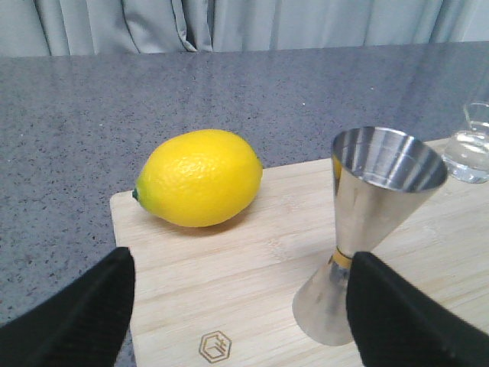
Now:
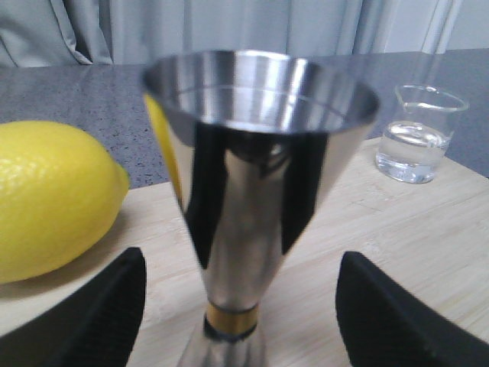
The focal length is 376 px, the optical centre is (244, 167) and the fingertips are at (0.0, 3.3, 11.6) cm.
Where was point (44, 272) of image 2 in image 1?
[219, 223]
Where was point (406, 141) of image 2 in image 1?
[468, 148]
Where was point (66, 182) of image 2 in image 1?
[239, 173]
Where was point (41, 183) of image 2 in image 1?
[228, 174]
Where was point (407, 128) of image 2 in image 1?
[471, 137]
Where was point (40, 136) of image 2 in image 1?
[223, 143]
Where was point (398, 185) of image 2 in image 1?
[457, 183]
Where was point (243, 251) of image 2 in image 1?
[362, 235]
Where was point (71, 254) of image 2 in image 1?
[233, 214]
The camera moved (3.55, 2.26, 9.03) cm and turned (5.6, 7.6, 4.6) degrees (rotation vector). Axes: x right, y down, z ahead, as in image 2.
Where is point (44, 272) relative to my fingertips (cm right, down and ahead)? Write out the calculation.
Match in image 1: (219, 223)
Lens distortion: small
With the camera's turn undone = (219, 223) rotated by (-5.6, -7.6, -4.6) degrees = (173, 267)
Disparity in x = 173 - 44 = 129 px
Pixels from centre = 173 - 244 = -71 px
Depth = (focal length * move right - pixels from centre * move ahead) / disparity = (376 * 3.55 - (-71) * 9.03) / 129 = (1334.8 - (-641.13)) / 129 = 1975.93 / 129 = 15.3 cm
Right of the camera = (x - centre x) * depth / focal length = (44 - 244) * 15.3 / 376 = -8.1 cm
Down from the camera = (y - centre y) * depth / focal length = (272 - 167) * 15.3 / 376 = 4.3 cm
Offset = (right, down, depth) - fingertips = (-8.1, 4.3, 15.3) - (0.0, 3.3, 11.6) = (-8.1, 1.0, 3.7) cm
Between the fingers? no
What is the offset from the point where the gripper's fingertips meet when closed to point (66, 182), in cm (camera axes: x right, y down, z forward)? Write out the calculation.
Match in image 1: (239, 173)
Lens distortion: small
With the camera's turn undone = (239, 173) rotated by (-5.6, -7.6, -4.6) degrees = (191, 213)
Disparity in x = 191 - 66 = 125 px
Pixels from centre = 191 - 244 = -53 px
Depth = (focal length * move right - pixels from centre * move ahead) / disparity = (376 * 3.55 - (-53) * 9.03) / 125 = (1334.8 - (-478.59)) / 125 = 1813.39 / 125 = 14.5 cm
Right of the camera = (x - centre x) * depth / focal length = (66 - 244) * 14.5 / 376 = -6.9 cm
Down from the camera = (y - centre y) * depth / focal length = (182 - 167) * 14.5 / 376 = 0.6 cm
Offset = (right, down, depth) - fingertips = (-6.9, 0.6, 14.5) - (0.0, 3.3, 11.6) = (-6.9, -2.7, 2.9) cm
Between the fingers? no
